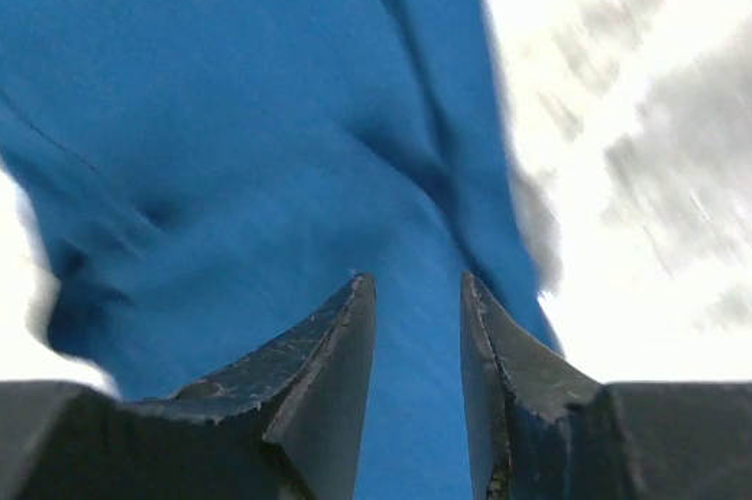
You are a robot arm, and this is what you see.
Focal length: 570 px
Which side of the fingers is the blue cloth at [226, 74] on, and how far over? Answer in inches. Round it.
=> Best guess: 3 in left.
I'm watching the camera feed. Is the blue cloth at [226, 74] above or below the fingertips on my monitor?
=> In the picture, the blue cloth at [226, 74] is above the fingertips.
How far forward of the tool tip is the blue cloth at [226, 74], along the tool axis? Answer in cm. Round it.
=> About 11 cm along the axis.
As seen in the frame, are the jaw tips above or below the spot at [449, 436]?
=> The jaw tips appear above the spot at [449, 436] in the frame.
